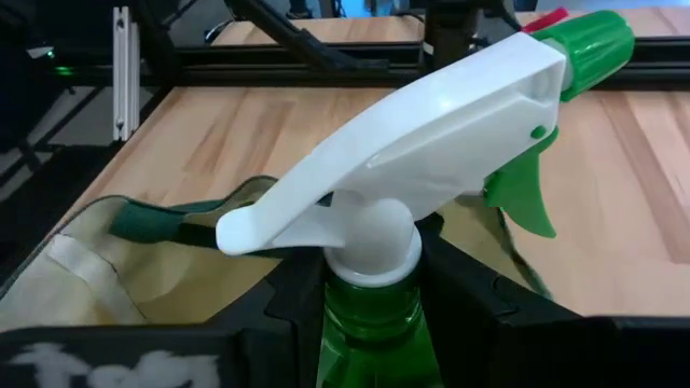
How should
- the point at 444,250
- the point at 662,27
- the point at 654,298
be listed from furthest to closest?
the point at 662,27, the point at 654,298, the point at 444,250

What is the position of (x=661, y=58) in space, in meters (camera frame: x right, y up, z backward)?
(0.330, 0.137, -0.361)

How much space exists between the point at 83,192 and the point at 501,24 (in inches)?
18.58

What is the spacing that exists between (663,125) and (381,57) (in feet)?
0.961

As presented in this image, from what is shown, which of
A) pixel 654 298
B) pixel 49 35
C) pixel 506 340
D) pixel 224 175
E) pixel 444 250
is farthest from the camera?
pixel 49 35

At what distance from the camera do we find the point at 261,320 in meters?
0.059

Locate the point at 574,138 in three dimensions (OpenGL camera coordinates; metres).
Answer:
(0.214, 0.049, -0.324)

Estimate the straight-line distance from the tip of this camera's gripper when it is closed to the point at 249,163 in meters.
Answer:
0.273

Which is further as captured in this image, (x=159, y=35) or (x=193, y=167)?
(x=159, y=35)

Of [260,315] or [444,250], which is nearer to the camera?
[260,315]

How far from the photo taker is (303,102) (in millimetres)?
414

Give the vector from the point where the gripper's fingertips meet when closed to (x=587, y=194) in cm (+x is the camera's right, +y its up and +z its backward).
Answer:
(18.7, 1.6, -17.3)

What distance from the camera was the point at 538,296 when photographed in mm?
66

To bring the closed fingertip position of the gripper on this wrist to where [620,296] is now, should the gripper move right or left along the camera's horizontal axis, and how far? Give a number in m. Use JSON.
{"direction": "right", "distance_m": 0.171}

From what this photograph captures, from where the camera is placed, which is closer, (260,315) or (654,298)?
(260,315)

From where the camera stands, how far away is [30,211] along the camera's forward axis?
13.85 inches

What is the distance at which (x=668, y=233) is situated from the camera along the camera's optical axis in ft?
0.827

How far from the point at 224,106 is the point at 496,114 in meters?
0.414

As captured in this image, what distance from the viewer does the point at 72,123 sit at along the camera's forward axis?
0.452 metres

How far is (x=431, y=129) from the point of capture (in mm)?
63

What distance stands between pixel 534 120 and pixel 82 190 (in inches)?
16.81

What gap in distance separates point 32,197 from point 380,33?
46.0 cm

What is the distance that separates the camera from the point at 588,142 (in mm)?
318

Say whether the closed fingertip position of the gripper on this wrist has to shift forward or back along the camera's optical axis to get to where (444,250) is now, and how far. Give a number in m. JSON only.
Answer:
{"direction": "back", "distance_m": 0.019}

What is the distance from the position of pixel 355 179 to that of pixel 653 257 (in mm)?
282

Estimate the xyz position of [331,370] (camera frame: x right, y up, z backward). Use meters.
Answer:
(-0.003, -0.052, -0.101)

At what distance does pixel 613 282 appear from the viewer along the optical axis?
234mm
